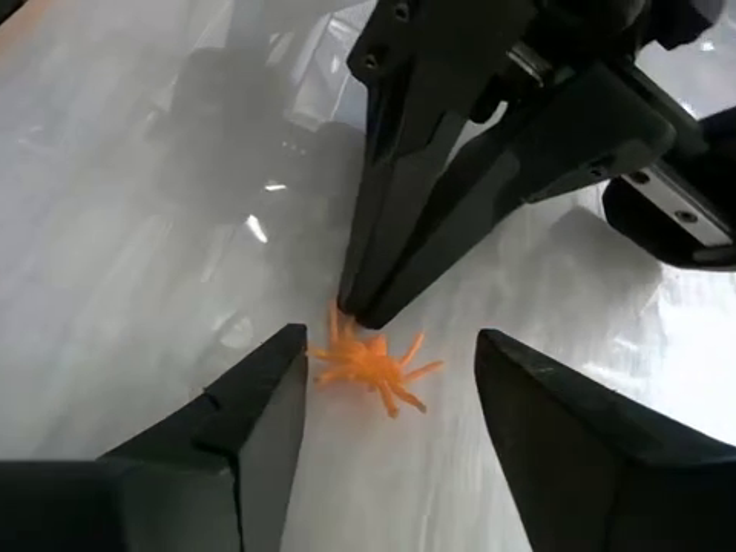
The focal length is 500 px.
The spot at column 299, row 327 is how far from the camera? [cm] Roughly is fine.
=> 10cm
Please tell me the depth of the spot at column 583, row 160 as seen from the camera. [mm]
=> 114mm
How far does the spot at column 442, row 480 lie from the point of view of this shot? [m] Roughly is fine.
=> 0.11m
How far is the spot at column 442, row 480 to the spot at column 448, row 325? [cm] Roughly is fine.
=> 4cm
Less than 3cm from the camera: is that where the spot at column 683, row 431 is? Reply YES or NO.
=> NO
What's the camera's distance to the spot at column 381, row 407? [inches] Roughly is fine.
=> 5in
